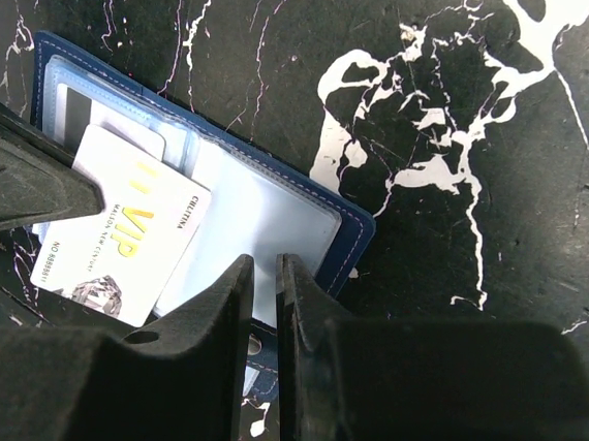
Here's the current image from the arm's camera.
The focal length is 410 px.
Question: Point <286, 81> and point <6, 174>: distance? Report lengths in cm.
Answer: 10.7

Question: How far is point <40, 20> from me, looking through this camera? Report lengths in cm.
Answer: 16.5

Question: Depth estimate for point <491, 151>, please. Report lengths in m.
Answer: 0.114

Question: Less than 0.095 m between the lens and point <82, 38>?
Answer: No.

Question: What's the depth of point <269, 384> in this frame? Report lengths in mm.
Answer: 185

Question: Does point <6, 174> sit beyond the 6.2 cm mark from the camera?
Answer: Yes.

